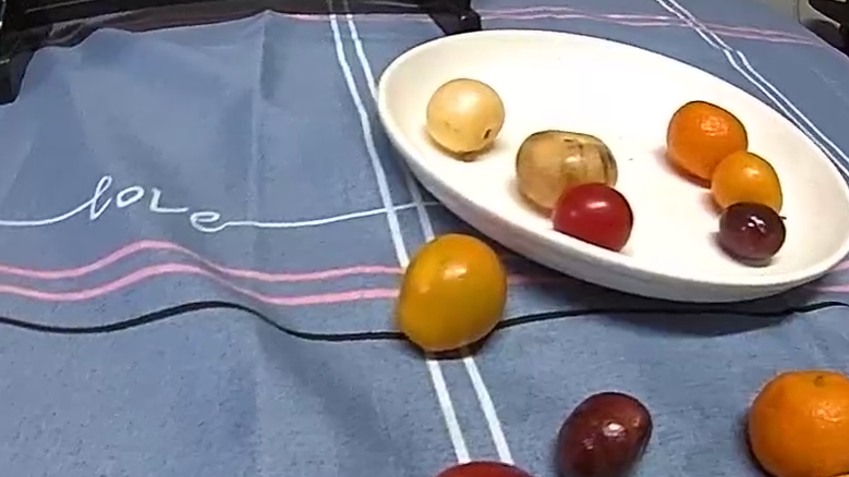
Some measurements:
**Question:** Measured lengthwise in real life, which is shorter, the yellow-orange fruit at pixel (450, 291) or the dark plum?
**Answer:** dark plum

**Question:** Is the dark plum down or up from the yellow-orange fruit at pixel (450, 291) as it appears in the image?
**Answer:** down

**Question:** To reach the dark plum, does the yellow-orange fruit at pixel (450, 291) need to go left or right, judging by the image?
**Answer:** right

